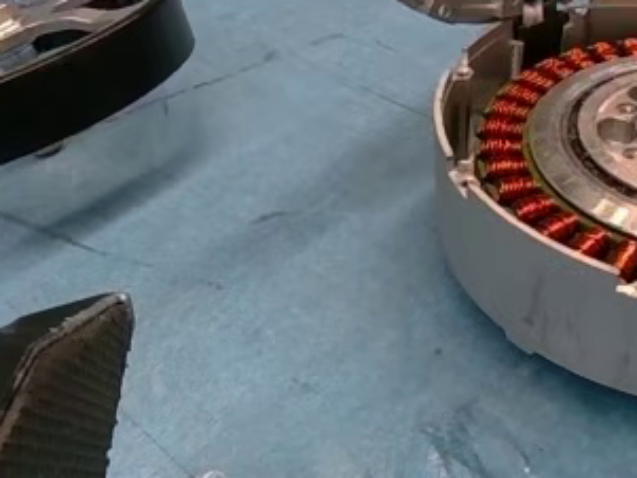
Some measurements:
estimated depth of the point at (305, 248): 17.2 centimetres.
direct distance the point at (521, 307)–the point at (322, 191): 6.3 centimetres.
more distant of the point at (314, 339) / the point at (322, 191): The point at (322, 191).
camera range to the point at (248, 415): 14.1 centimetres.
